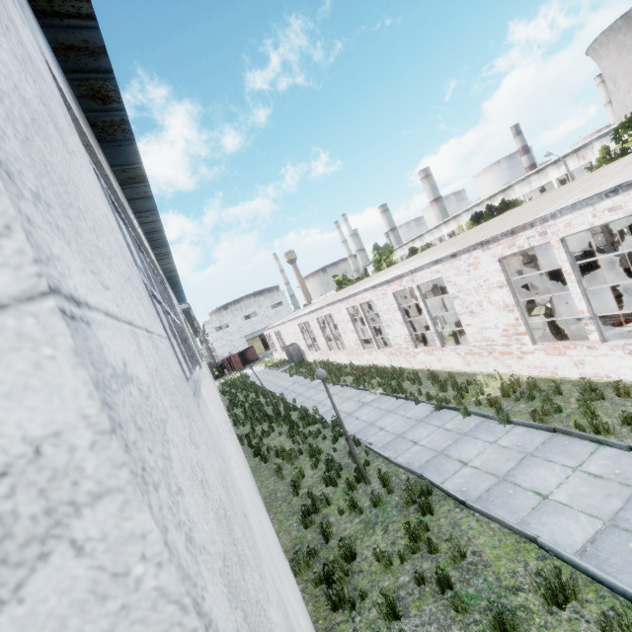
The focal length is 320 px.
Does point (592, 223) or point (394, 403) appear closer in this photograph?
point (592, 223)

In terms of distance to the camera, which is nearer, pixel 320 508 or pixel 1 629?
pixel 1 629

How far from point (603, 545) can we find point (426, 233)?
5858 cm

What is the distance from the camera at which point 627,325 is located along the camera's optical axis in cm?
1150

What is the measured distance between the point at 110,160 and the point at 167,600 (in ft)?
16.7

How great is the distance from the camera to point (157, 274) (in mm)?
6305

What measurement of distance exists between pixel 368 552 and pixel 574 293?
8.61m

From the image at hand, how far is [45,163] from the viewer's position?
2.19 ft

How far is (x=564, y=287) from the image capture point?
20.0 m

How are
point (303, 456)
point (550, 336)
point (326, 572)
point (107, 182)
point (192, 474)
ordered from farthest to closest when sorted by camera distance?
point (550, 336) → point (303, 456) → point (326, 572) → point (107, 182) → point (192, 474)

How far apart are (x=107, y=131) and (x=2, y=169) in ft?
14.0

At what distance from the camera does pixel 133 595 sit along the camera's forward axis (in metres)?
0.39

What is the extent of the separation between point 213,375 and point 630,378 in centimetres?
5657

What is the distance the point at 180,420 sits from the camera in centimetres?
94

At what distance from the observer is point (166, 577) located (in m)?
0.40

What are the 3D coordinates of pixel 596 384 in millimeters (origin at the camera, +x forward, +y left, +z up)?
(8570, -7620, -1861)

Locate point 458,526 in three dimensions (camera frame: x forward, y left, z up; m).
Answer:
(6.32, -2.86, -4.22)

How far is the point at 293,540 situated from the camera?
26.0 ft

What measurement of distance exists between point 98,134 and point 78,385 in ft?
14.8

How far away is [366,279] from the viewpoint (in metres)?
25.9

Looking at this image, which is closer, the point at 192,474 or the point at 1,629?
the point at 1,629

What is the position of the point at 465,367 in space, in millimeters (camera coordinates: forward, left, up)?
(13789, -6528, -2262)

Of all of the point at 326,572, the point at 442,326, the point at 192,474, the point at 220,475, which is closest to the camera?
the point at 192,474
